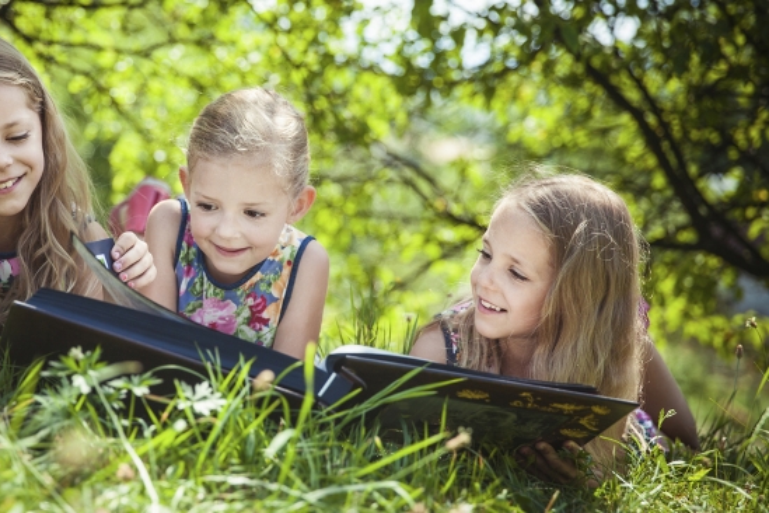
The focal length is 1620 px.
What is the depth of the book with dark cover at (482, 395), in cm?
136.1
